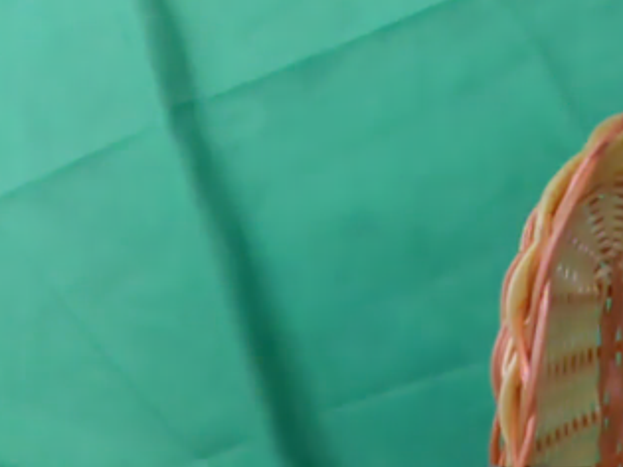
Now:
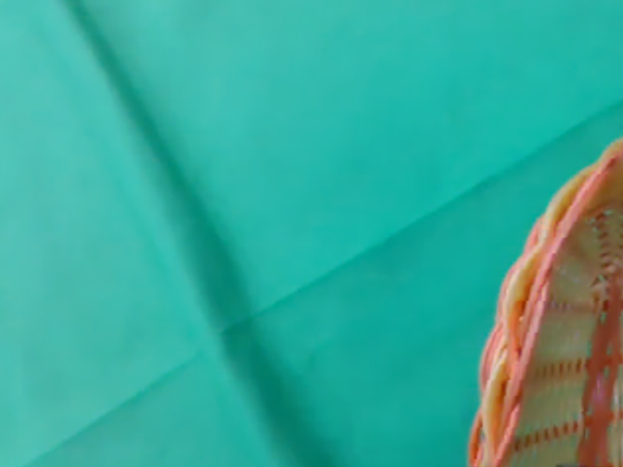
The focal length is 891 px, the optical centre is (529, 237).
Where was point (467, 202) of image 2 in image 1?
[363, 40]
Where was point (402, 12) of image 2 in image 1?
out of view
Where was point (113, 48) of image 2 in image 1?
out of view
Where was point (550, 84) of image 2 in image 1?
out of view
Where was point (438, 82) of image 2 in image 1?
out of view
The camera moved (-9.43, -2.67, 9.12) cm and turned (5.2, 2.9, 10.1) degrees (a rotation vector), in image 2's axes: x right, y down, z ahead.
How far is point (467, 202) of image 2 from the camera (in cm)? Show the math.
In image 1: (363, 40)
Lens distortion: small
Without the rotation = (363, 40) rotated by (-5.2, -2.9, -10.1) degrees = (294, 157)
Parallax in x = 294 - 467 = -173 px
Pixels from centre = 294 - 529 = -235 px
Depth = (focal length * move right - pixels from centre * move ahead) / parallax = (891 * (-9.43) - (-235) * 9.12) / (-173) = (-8402.13 - (-2143.2)) / (-173) = -6258.93 / (-173) = 36.2 cm
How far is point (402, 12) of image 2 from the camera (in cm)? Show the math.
In image 1: out of view, so can't triangulate
Depth ≈ 36.1 cm
